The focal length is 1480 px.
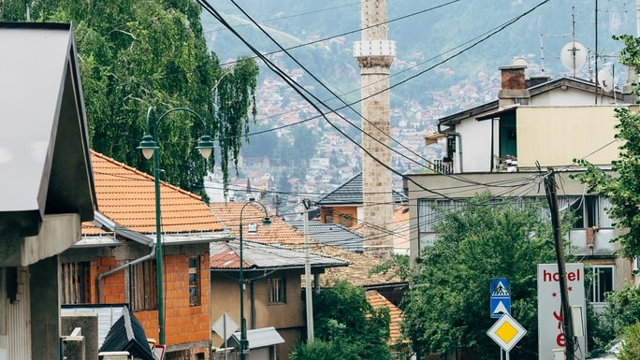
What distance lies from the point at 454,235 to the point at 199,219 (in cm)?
978

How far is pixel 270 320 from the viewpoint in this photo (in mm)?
78131

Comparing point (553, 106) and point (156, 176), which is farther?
point (553, 106)

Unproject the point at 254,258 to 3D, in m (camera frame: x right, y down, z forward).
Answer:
(-3.36, 4.06, 76.43)

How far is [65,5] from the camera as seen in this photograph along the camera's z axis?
47.7 meters

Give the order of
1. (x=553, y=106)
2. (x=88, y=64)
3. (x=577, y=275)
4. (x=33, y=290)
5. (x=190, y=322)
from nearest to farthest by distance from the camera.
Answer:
(x=33, y=290) < (x=577, y=275) < (x=88, y=64) < (x=190, y=322) < (x=553, y=106)

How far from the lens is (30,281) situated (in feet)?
33.6

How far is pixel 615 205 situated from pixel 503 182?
121ft

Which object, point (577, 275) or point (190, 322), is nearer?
point (577, 275)

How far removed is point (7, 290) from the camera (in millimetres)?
7894

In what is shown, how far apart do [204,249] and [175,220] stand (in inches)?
335

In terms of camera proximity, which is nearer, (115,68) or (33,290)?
(33,290)

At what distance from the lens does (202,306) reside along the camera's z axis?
187 ft

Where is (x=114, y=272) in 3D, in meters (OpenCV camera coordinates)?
(-5.61, 2.53, 40.52)

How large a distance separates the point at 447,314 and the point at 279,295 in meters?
26.8

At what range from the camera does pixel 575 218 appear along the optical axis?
59.1m

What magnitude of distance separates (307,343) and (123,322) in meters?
53.0

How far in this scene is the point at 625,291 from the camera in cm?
2785

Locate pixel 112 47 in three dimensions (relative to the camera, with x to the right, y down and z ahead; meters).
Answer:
(-6.66, -4.27, 47.71)

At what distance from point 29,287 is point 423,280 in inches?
1819

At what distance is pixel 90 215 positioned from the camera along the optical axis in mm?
9801

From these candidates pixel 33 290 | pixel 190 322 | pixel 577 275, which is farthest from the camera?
pixel 190 322

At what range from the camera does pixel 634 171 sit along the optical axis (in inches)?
1056
